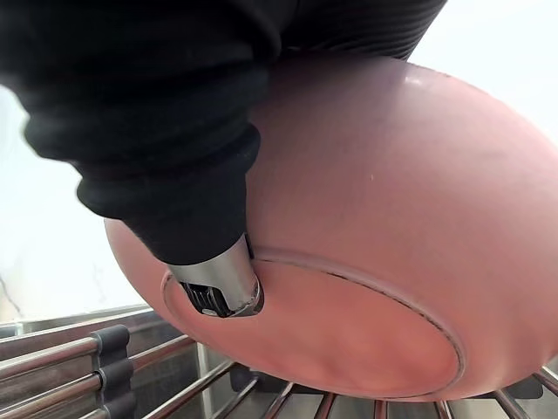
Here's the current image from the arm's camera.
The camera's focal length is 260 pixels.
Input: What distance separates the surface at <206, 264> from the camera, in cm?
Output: 7.5 cm.
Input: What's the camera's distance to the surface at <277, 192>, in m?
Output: 0.077 m.
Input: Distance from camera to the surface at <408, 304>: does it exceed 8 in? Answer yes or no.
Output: No.
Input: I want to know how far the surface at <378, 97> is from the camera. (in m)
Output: 0.074 m.
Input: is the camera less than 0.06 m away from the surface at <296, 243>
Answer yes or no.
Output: No.
